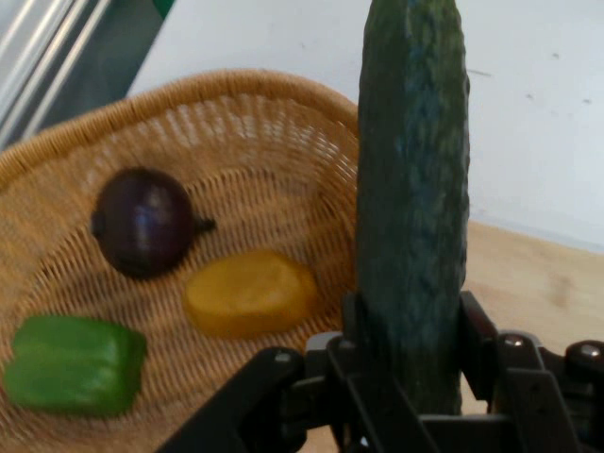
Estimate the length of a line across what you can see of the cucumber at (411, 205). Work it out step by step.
Physical size ≈ 3.1 cm
Edges: (357, 205), (468, 207)
Apparent size = √((468 - 357)² + (207 - 205)²) = 111 px
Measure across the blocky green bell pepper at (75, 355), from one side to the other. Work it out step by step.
Physical size ≈ 6.2 cm
Edges: (66, 413), (82, 317)
Apparent size = √((82 - 66)² + (413 - 317)²) = 97 px
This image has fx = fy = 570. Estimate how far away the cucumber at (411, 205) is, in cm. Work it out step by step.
Depth = focal length × physical size / apparent size = 570 × 3.1 / 111 = 15.9 cm
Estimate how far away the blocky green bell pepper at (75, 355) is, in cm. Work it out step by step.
Depth = focal length × physical size / apparent size = 570 × 6.2 / 97 = 36.4 cm
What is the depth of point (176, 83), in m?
0.412
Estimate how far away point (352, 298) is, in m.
0.169
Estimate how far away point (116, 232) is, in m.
0.383
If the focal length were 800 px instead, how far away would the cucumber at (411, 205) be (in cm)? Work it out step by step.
Depth = focal length × physical size / apparent size = 800 × 3.1 / 111 = 22.3 cm
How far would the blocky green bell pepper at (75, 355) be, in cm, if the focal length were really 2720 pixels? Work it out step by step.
Depth = focal length × physical size / apparent size = 2720 × 6.2 / 97 = 173.9 cm
